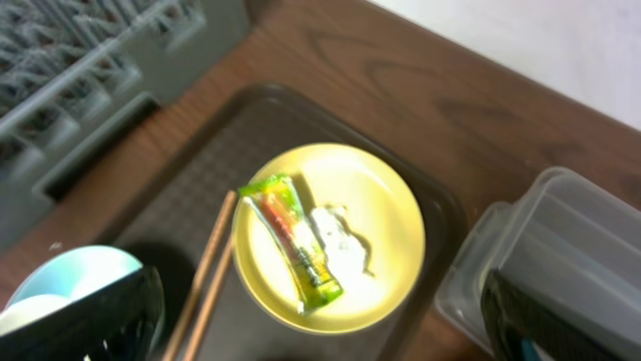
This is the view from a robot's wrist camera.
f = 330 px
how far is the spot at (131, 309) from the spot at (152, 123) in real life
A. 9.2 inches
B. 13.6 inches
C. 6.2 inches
B
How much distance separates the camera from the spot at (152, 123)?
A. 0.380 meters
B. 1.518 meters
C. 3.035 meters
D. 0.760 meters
A
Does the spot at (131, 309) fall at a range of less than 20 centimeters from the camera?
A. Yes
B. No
A
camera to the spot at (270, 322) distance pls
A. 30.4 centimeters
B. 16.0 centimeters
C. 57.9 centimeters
A
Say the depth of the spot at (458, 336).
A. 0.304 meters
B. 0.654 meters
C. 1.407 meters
A
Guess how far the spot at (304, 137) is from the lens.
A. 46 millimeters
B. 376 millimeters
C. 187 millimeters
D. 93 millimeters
B
